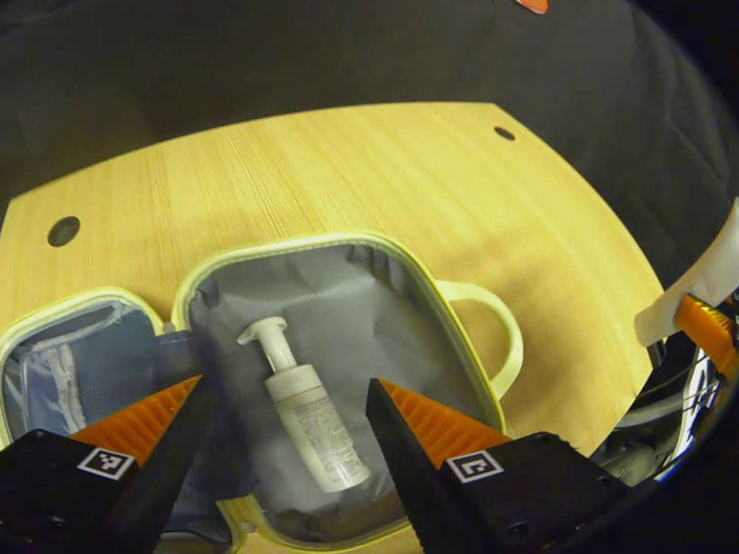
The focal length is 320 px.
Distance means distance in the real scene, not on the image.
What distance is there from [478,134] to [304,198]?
484 millimetres

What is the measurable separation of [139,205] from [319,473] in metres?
0.443

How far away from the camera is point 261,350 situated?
295 millimetres

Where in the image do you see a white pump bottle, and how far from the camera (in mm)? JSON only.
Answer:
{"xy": [307, 413], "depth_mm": 235}

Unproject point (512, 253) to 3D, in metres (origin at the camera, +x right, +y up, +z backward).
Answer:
(0.234, 0.038, -0.471)

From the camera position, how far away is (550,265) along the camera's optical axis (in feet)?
1.551

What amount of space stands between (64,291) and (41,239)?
13.3cm

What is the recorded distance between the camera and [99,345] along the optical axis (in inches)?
8.54

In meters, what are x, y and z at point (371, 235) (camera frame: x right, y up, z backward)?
(0.003, 0.048, -0.318)

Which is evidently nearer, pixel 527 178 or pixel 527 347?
pixel 527 347

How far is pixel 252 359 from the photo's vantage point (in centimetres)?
28.7

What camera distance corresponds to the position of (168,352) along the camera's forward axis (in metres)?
0.210

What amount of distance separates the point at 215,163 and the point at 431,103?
545 millimetres

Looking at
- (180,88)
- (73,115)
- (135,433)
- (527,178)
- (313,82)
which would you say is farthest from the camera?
(527,178)

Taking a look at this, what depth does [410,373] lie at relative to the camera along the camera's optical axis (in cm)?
30.8

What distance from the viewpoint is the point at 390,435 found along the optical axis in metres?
0.114

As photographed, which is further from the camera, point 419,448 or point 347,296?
point 347,296

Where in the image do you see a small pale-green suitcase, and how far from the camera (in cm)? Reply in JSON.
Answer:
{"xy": [449, 324], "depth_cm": 28.6}

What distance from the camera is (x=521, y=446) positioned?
81mm
